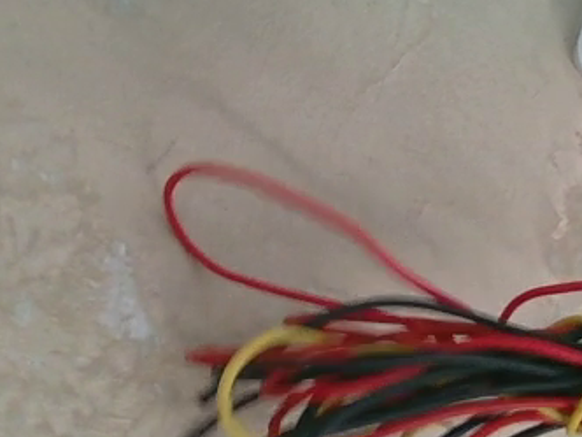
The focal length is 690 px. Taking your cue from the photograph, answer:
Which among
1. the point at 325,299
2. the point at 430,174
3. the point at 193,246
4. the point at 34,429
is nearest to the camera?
the point at 34,429

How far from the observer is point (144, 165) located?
224 millimetres

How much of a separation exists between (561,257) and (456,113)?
8.9cm

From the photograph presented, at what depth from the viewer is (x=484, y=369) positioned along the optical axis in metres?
0.17

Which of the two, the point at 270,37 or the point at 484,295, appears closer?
the point at 270,37

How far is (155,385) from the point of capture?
8.44 inches

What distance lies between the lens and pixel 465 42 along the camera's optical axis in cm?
30.5

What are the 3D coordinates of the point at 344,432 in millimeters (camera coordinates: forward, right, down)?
(176, 14, 56)

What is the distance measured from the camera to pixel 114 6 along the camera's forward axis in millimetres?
227

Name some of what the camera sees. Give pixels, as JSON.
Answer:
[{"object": "cables", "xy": [498, 390]}]

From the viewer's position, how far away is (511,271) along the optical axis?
299 millimetres

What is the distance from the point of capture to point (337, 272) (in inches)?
9.98

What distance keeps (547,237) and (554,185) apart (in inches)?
1.06

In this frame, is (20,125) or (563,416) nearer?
(563,416)

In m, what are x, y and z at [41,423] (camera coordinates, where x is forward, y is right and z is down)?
(0.197, -0.071, 0.059)

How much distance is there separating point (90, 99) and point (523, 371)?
0.496ft

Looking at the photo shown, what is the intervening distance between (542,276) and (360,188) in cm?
10.7

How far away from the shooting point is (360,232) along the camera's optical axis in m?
0.26
